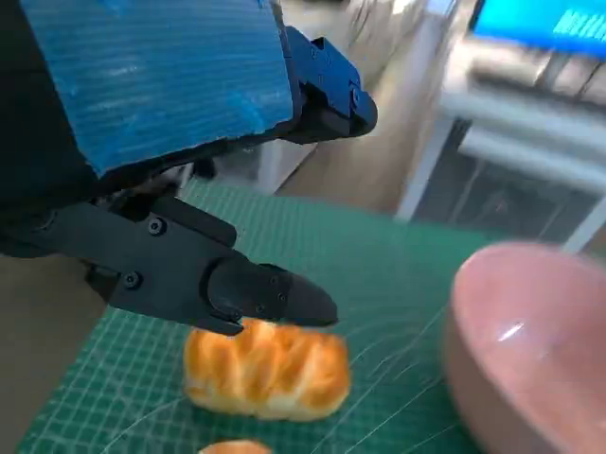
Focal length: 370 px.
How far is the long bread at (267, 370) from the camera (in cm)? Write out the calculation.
Physical size ≈ 10.6 cm
Opposite edges: (183, 356), (349, 384)
Size in pixels = √((349 - 183)² + (384 - 356)²) = 168 px
Depth = focal length × physical size / size in pixels = 370 × 10.6 / 168 = 23.3 cm
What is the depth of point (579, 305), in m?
0.312
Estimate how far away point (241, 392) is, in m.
0.222
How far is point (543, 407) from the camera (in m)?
0.290
